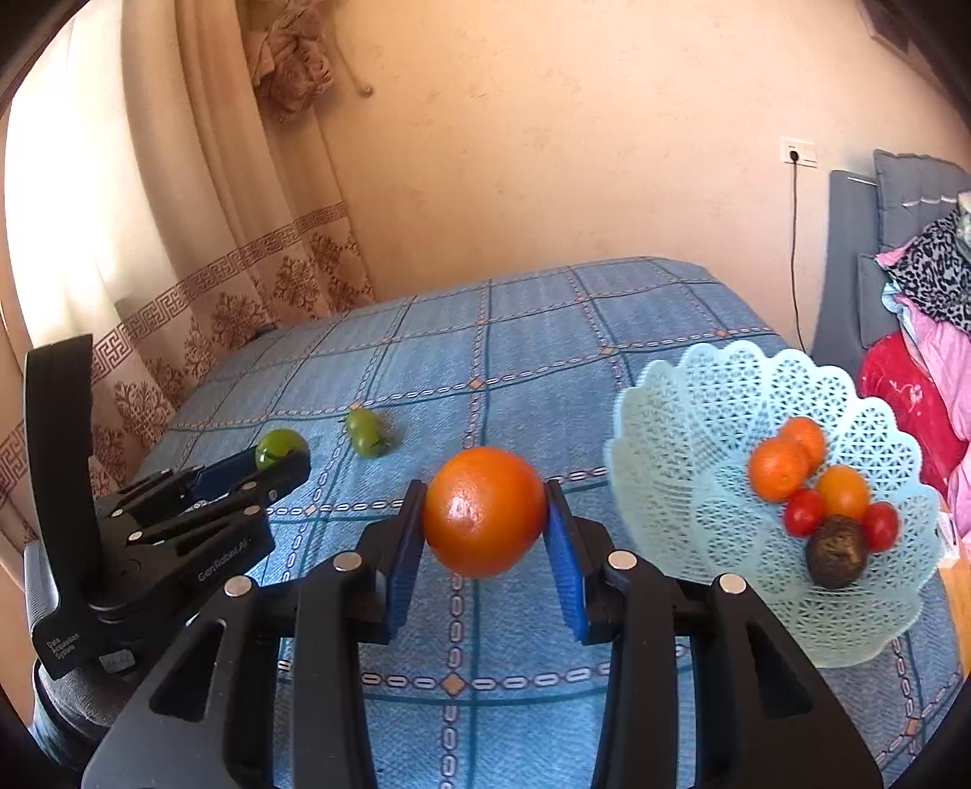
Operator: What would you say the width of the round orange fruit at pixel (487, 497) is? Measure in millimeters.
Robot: 35 millimeters
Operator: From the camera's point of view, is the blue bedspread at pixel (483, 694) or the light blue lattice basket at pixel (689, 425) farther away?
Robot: the light blue lattice basket
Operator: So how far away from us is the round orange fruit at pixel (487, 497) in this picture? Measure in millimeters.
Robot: 101 millimeters
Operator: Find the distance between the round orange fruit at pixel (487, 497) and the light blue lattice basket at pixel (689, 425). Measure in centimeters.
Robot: 17 centimeters
